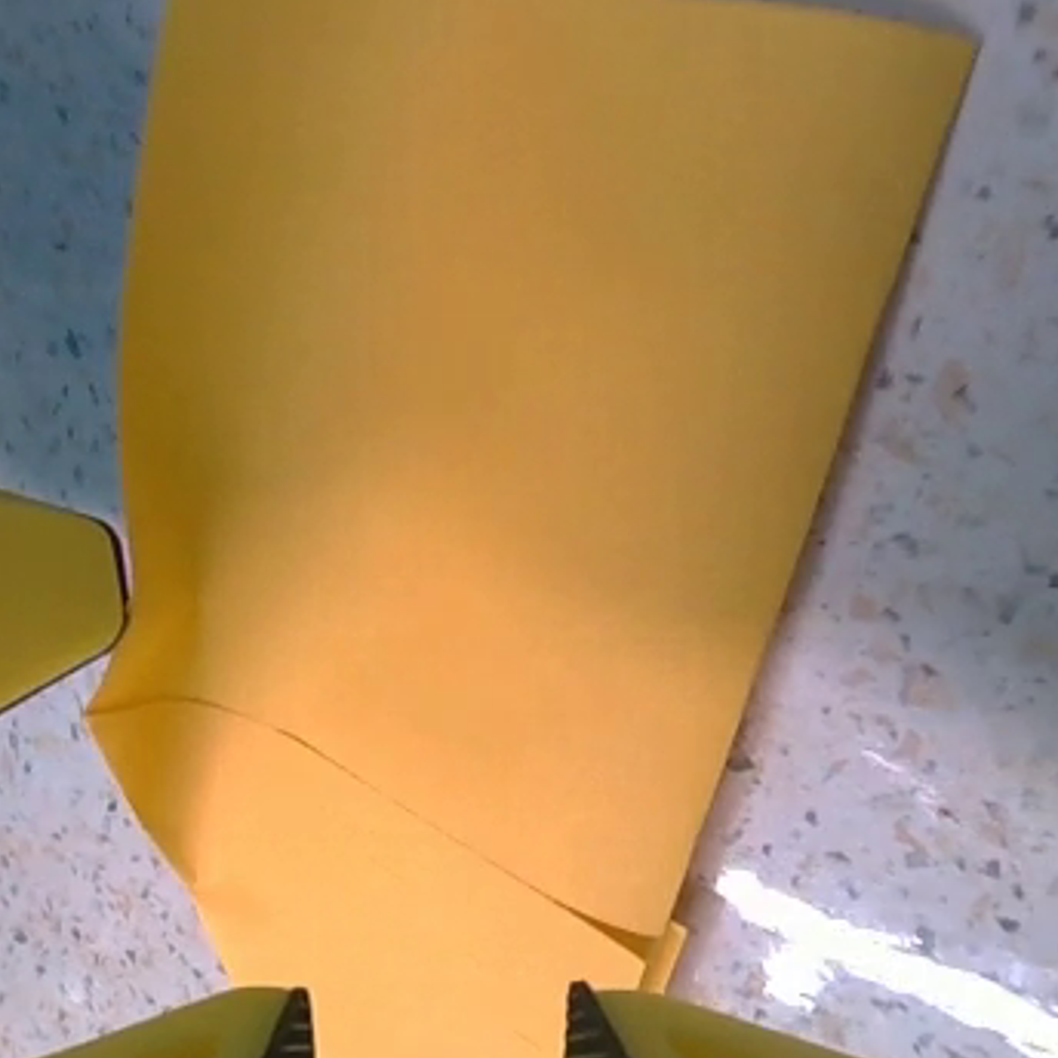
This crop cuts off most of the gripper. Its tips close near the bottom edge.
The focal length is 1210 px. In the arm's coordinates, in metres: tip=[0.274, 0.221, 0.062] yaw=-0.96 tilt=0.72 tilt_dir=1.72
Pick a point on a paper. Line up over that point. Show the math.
Paper: pixel (518, 266)
Where the gripper would land: (746, 838)
Error right in the picture ≈ -0.030 m
Error up in the picture ≈ 0.066 m
Picture right, in the arm's axes = (cos(yaw), sin(yaw)) = (cos(-0.96), sin(-0.96)) = (0.574, -0.819)
Picture up, in the arm's axes = (-sin(yaw), cos(yaw)) = (0.819, 0.574)
Move = error right × picture right + error up × picture up = -0.030 × (0.574, -0.819) + 0.066 × (0.819, 0.574) = (0.037, 0.062) m
Goal = tip + move = (0.274, 0.221) + (0.037, 0.062) = (0.311, 0.283) m
Distance to move = √(0.037² + 0.062²) = 0.072 m
Lined up before moving (within 0.02 m)? 0.072 ≥ 0.02, so no
